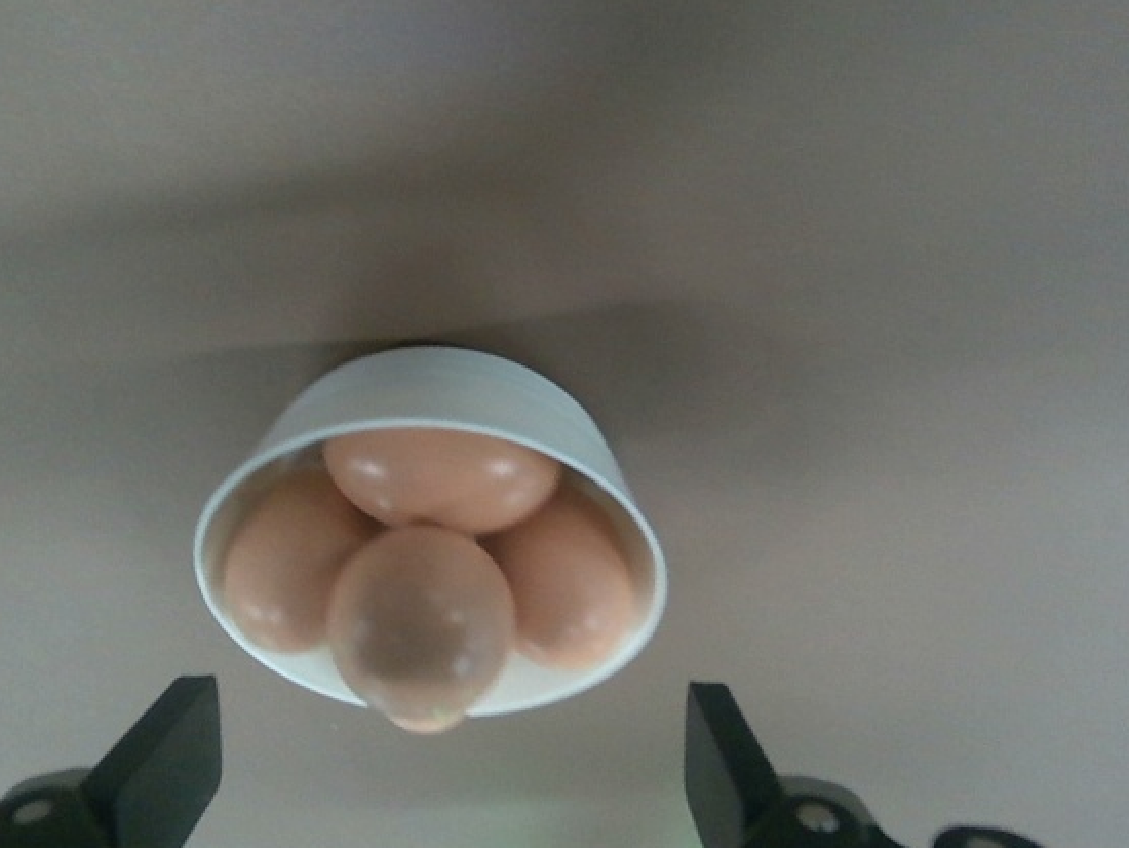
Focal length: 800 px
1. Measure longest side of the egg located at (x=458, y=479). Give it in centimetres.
around 5.5 cm
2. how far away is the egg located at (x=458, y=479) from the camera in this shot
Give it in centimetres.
around 18.3 cm
